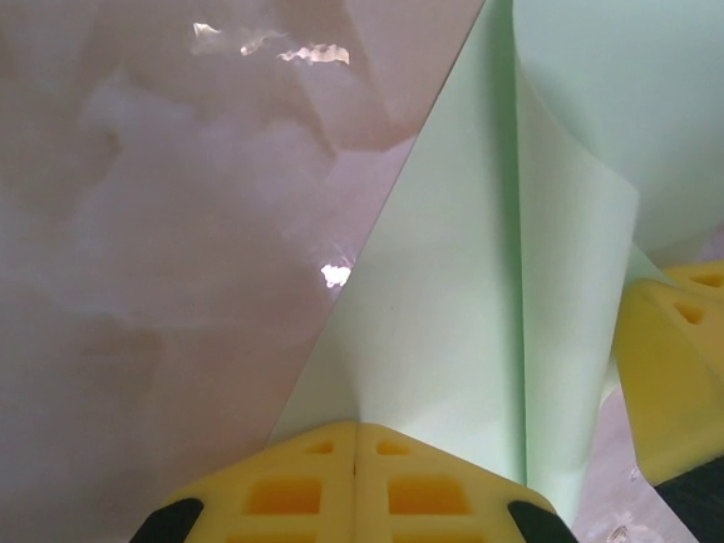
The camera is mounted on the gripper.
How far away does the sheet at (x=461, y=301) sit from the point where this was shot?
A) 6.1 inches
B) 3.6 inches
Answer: B
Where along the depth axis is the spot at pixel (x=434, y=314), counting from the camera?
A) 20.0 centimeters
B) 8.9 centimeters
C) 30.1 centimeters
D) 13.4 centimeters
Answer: B
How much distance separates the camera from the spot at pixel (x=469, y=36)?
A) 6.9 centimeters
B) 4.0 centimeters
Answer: A
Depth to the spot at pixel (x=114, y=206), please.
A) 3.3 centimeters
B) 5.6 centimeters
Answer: B
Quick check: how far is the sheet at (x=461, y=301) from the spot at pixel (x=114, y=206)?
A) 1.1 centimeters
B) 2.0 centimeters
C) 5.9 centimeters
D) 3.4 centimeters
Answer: C
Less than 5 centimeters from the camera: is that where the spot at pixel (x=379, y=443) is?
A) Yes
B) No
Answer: B
